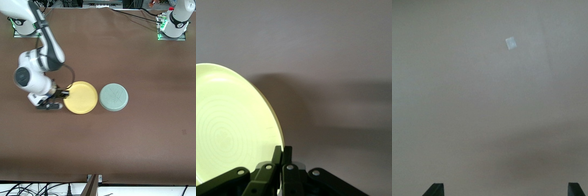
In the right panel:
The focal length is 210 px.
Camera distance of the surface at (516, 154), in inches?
around 24.0 in
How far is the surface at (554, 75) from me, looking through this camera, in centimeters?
around 56.9 cm
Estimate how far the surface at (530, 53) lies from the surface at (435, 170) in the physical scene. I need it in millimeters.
around 458 mm
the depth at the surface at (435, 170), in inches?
around 26.4 in
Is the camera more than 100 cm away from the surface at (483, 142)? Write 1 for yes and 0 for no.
0
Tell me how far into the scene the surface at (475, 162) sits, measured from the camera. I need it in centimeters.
around 63.9 cm
